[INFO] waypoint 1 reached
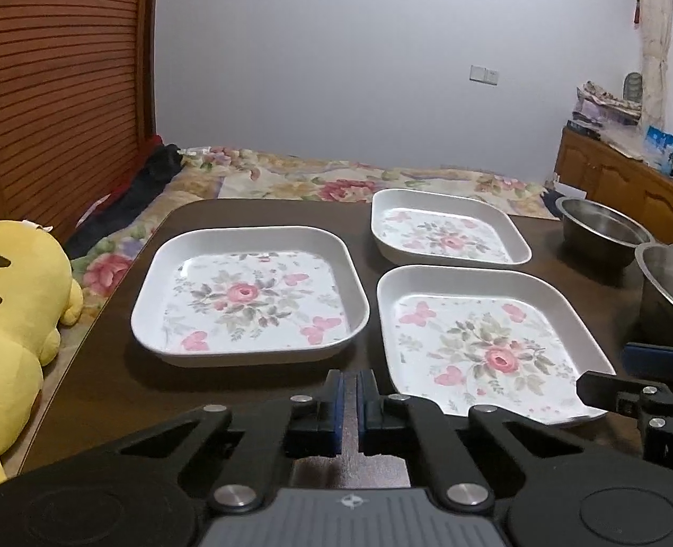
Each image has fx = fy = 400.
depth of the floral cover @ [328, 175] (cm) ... 135
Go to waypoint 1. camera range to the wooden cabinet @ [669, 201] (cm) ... 118
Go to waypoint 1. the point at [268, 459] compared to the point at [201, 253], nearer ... point at [268, 459]
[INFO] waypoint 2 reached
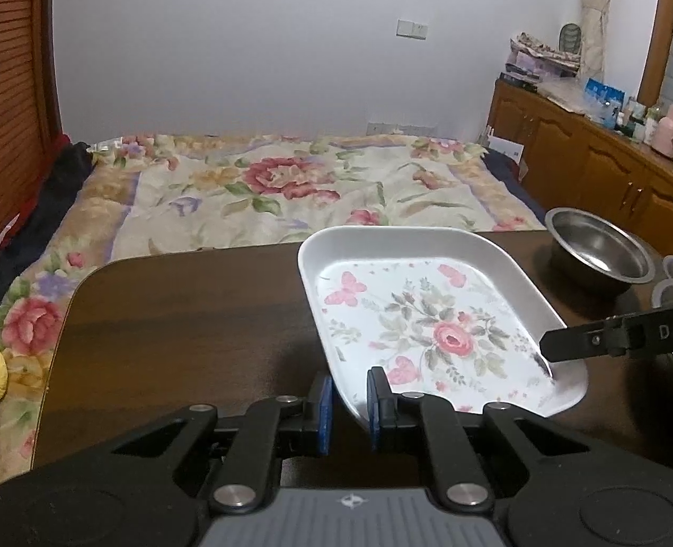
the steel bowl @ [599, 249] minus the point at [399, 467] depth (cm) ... 18
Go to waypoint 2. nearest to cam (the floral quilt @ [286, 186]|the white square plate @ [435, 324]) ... white square plate
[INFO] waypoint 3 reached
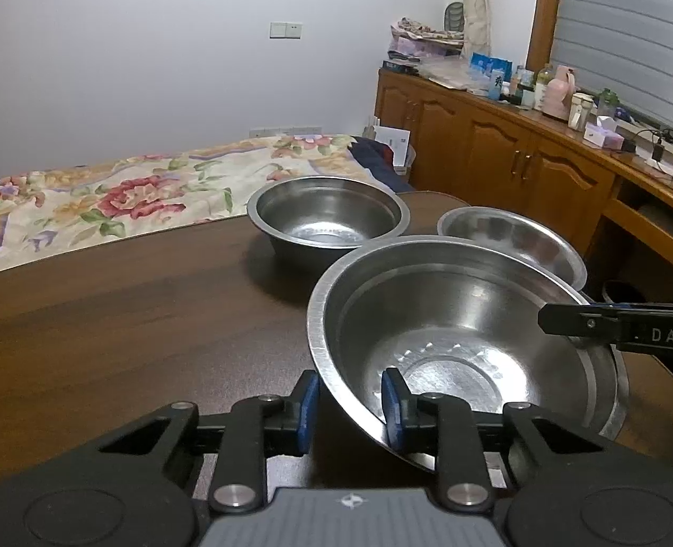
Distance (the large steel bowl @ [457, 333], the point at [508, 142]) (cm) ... 140
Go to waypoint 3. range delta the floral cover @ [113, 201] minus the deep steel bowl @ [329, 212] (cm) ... 61
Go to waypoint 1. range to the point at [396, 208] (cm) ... 43
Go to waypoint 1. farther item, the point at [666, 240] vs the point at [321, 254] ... point at [666, 240]
